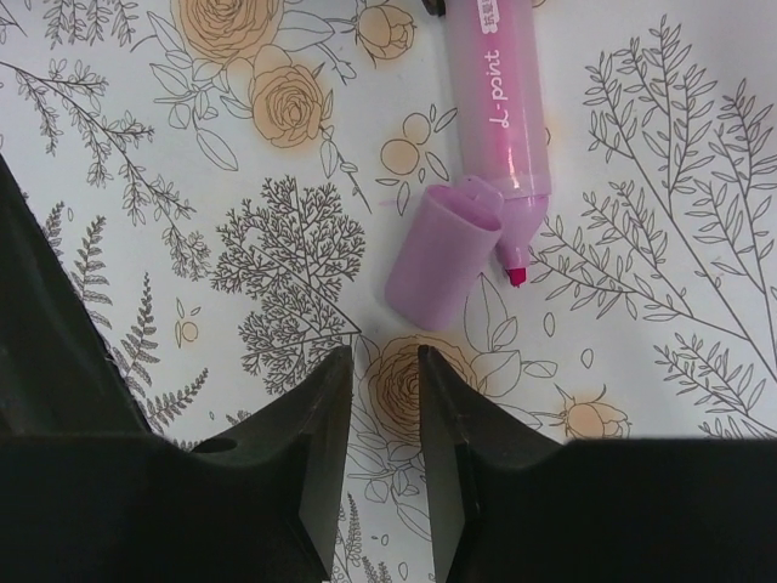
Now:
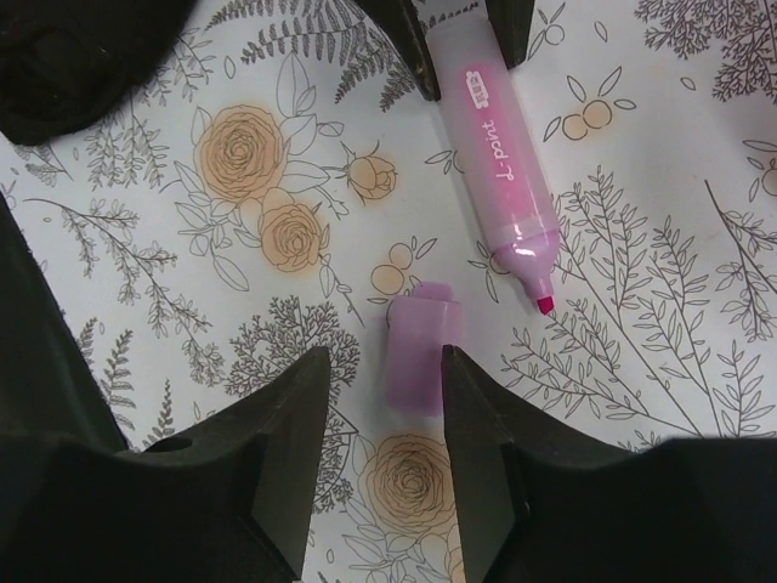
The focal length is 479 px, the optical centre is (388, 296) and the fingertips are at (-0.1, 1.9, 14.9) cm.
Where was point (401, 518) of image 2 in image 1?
[405, 425]
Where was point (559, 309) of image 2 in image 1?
[599, 193]
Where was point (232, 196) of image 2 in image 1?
[217, 55]
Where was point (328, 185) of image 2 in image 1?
[332, 41]
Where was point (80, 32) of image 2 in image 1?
out of view
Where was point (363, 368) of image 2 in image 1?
[368, 261]
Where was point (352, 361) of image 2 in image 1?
[356, 252]
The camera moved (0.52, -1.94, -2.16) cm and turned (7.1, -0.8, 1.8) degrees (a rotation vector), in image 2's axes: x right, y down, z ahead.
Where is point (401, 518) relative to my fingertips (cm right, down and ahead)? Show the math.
Match in image 1: (405, 425)
Lens distortion: small
Corrected for the turn = (405, 425) rotated by (-7.1, 0.8, -1.8) degrees = (418, 491)
Disparity in y = 491 − 518 = -27 px
Pixels from centre = 491 − 296 = 195 px
Depth = (focal length × move down − pixels from centre × move ahead) ÷ disparity = (479 × (-1.94) − 195 × (-2.16)) ÷ (-27) = (-929.26 − (-421.2)) ÷ (-27) = -508.06 ÷ (-27) = 18.8 cm
Right of the camera = (x − centre x) × depth ÷ focal length = (401 − 388) × 18.8 ÷ 479 = 0.5 cm
Down from the camera = (y − centre y) × depth ÷ focal length = (518 − 296) × 18.8 ÷ 479 = 8.7 cm
Offset = (right, down, depth) − fingertips = (0.5, 8.7, 18.8) − (-0.1, 1.9, 14.9) = (0.6, 6.8, 3.9) cm
Would closing now pinch that exact spot? no
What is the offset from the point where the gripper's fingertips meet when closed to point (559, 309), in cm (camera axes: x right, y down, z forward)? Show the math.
Match in image 1: (599, 193)
Lens distortion: small
Corrected for the turn = (599, 193) rotated by (-7.1, 0.8, -1.8) degrees = (600, 247)
Disparity in y = 247 − 309 = -62 px
Pixels from centre = 247 − 296 = -49 px
Depth = (focal length × move down − pixels from centre × move ahead) ÷ disparity = (479 × (-1.94) − (-49) × (-2.16)) ÷ (-62) = (-929.26 − 105.84) ÷ (-62) = -1035.1 ÷ (-62) = 16.7 cm
Right of the camera = (x − centre x) × depth ÷ focal length = (559 − 388) × 16.7 ÷ 479 = 6.0 cm
Down from the camera = (y − centre y) × depth ÷ focal length = (309 − 296) × 16.7 ÷ 479 = 0.5 cm
Offset = (right, down, depth) − fingertips = (6.0, 0.5, 16.7) − (-0.1, 1.9, 14.9) = (6.1, -1.4, 1.8) cm
Would closing now pinch that exact spot? no
